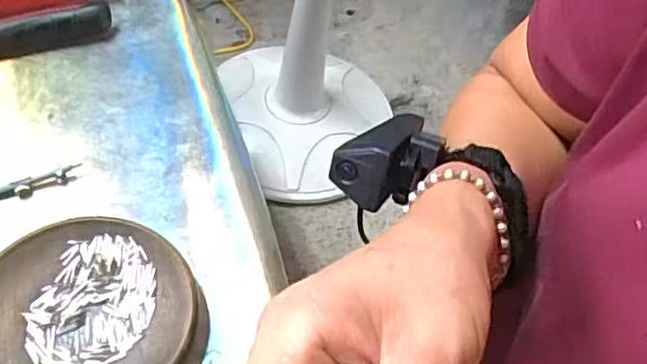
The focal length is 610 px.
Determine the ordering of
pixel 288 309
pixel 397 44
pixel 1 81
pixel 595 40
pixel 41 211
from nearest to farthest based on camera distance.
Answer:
1. pixel 288 309
2. pixel 595 40
3. pixel 41 211
4. pixel 1 81
5. pixel 397 44

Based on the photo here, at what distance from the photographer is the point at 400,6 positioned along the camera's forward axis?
1375mm

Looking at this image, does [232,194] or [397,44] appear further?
[397,44]

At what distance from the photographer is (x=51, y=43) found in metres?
0.44

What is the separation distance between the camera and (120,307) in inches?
13.08

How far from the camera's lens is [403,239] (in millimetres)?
220

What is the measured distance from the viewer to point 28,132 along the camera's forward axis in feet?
1.29

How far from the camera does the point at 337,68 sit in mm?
1186

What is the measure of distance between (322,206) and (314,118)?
160 millimetres

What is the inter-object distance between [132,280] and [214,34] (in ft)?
3.31

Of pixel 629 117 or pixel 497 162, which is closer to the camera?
pixel 629 117

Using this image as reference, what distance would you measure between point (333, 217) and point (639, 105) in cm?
80.1

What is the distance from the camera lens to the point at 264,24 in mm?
1343

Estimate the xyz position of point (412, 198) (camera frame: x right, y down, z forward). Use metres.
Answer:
(0.040, 0.007, 0.280)

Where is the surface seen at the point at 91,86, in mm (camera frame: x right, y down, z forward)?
(-163, -68, 427)

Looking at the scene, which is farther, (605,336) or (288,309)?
(605,336)

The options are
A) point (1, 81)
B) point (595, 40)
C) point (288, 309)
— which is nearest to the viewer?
point (288, 309)

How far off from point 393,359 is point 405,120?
0.18 meters

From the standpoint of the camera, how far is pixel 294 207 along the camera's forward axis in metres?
1.03

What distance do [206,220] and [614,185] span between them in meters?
0.23

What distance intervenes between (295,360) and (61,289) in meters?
0.20

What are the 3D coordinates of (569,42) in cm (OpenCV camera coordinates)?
(11.8, -6.7, 29.0)

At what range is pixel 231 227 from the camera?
37.5 centimetres
